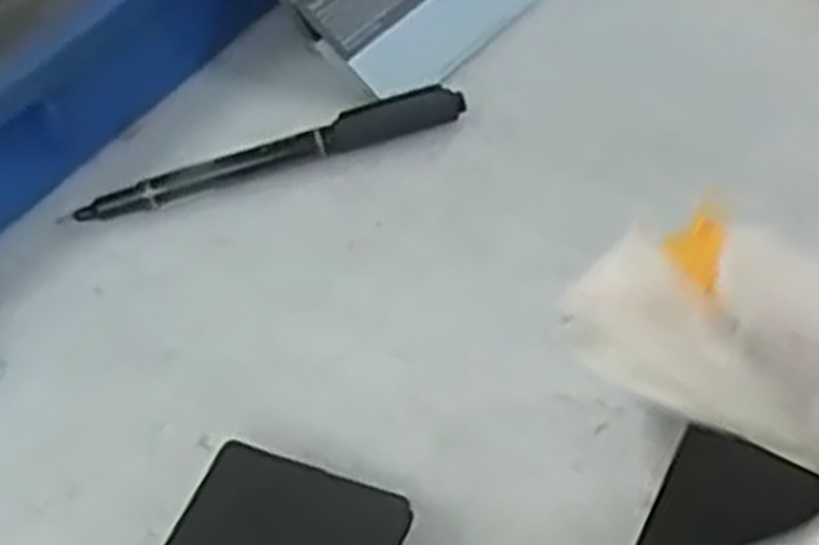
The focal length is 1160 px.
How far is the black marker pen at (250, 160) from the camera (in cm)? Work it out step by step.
Edge pixels: (72, 214), (463, 97)
Actual size parallel to the image plane ≈ 13.6 cm
Size in the image = √((463 − 72)² + (214 − 97)²) = 408 px
Distance from the camera = focal length × actual size ÷ size in the image = 1160 × 13.6 ÷ 408 = 38.7 cm
